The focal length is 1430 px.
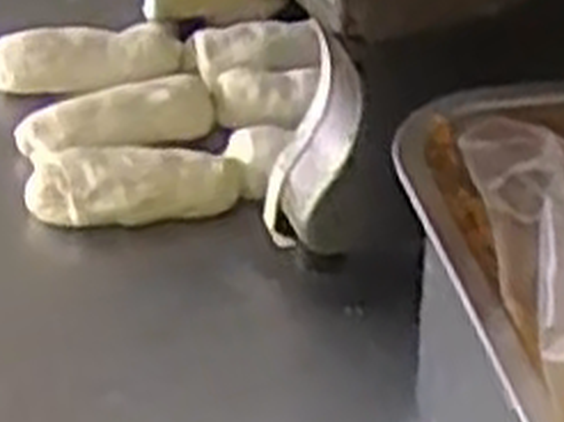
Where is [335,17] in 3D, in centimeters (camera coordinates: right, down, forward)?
(2.3, -8.2, 60.2)

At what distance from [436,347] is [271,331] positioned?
13.9 cm

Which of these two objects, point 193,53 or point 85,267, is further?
point 193,53

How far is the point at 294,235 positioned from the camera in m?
0.73

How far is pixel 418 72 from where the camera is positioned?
0.65 m

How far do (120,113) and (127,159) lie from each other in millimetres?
59

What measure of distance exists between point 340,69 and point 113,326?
0.20 m

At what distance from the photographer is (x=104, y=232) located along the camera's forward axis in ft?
2.50

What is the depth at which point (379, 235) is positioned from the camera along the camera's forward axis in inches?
28.35

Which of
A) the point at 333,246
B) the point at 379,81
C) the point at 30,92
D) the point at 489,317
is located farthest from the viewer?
the point at 30,92

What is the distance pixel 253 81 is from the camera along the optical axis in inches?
33.39

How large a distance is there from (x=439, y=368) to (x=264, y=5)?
376 mm

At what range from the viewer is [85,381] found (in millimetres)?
777

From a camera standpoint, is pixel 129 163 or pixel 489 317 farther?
pixel 129 163

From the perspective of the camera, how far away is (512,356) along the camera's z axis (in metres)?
0.49

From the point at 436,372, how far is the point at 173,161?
0.21 metres

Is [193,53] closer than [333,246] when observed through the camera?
No

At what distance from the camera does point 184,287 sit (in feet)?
2.50

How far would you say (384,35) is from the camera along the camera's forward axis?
62.5 cm

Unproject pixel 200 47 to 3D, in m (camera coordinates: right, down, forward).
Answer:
(-0.050, -0.100, 0.870)

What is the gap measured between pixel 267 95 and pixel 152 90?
0.07 m

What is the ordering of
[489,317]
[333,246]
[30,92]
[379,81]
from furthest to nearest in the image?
[30,92] → [333,246] → [379,81] → [489,317]

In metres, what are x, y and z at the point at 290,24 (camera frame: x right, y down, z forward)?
(0.005, -0.117, 0.891)
